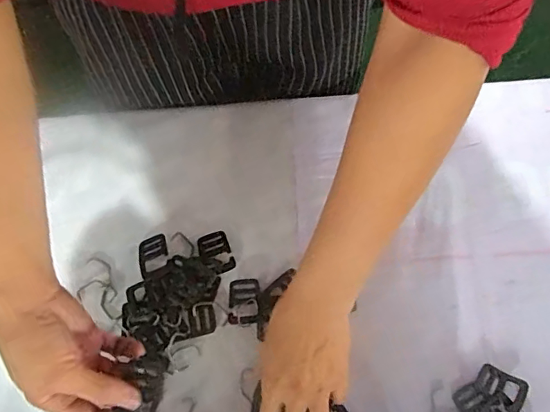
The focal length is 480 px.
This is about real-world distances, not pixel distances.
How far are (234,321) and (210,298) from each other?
3.4cm

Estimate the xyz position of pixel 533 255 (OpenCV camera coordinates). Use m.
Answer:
(0.263, 0.050, 0.455)

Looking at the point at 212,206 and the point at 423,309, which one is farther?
the point at 212,206

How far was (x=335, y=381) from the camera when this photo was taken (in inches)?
14.48

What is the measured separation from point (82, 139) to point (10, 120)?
218mm

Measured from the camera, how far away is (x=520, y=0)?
227mm

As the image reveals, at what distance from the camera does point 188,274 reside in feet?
1.59

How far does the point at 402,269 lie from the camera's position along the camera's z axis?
0.47 meters

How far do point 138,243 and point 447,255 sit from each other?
0.31 meters

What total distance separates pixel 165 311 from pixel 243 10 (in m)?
0.34

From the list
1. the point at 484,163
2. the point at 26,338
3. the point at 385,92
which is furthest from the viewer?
the point at 484,163

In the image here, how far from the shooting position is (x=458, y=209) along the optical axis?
1.568 ft

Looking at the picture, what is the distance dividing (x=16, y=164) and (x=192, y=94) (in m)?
0.25

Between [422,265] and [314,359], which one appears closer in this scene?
[314,359]

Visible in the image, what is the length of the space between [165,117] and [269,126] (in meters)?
0.12

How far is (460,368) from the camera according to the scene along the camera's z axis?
421mm

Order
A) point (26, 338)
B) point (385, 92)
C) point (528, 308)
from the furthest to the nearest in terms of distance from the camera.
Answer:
point (528, 308)
point (26, 338)
point (385, 92)

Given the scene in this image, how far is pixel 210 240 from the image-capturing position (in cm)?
49.6

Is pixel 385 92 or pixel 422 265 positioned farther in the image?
pixel 422 265

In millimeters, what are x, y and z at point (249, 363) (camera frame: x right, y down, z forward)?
(-23, 148, 445)

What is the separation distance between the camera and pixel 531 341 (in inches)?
16.60

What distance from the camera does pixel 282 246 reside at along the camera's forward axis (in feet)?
1.59

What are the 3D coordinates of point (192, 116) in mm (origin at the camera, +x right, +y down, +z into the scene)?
(-89, -99, 558)
